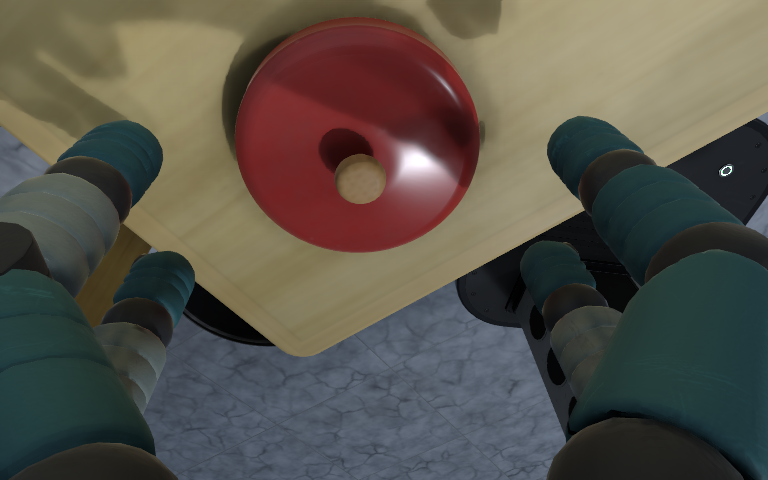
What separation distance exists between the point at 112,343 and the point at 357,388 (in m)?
1.290

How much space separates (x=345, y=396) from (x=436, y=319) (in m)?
0.370

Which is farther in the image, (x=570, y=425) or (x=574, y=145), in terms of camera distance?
(x=574, y=145)

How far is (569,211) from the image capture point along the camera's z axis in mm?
184

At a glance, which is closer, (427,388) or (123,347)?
(123,347)

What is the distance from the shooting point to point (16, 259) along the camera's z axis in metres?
0.066

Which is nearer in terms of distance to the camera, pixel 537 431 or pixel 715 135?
pixel 715 135

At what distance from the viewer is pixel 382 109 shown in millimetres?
139

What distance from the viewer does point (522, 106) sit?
159 mm

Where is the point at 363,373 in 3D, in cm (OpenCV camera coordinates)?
(-5.5, 35.7, 129.9)

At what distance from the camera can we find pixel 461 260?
19.5 centimetres

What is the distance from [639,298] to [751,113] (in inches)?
5.62

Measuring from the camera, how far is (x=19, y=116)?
151mm

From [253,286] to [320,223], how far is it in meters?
0.053

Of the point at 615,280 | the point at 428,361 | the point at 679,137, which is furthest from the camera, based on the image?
the point at 428,361

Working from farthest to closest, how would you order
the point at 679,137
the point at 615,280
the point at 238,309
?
the point at 615,280
the point at 238,309
the point at 679,137

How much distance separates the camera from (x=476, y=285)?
2.662 feet

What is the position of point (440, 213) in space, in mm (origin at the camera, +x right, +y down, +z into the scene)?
(19, -9, 163)

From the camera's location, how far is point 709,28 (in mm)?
148

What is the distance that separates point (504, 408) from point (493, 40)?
1432 millimetres

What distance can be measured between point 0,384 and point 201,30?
119 mm

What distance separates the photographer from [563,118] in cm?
16.2

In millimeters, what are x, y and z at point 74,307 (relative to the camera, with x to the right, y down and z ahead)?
(-42, 9, 66)
